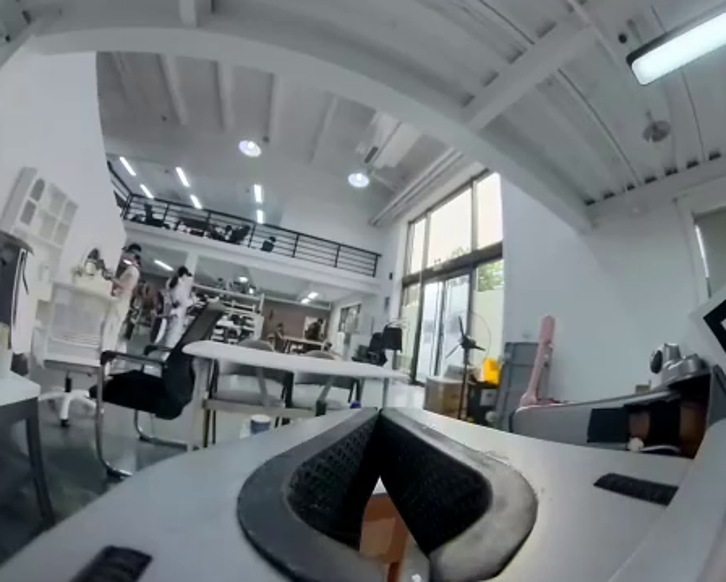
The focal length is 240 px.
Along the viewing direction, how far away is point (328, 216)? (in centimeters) I'd estimate 675.3 centimeters.
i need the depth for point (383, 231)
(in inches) The camera is 286.4 inches from point (383, 231).
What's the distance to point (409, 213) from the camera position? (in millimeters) Depth: 6375 millimeters.
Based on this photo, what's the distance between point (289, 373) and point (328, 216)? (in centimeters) About 583.2 centimeters.
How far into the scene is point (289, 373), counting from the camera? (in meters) Looks like 1.600 meters.
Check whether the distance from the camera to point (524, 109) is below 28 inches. no
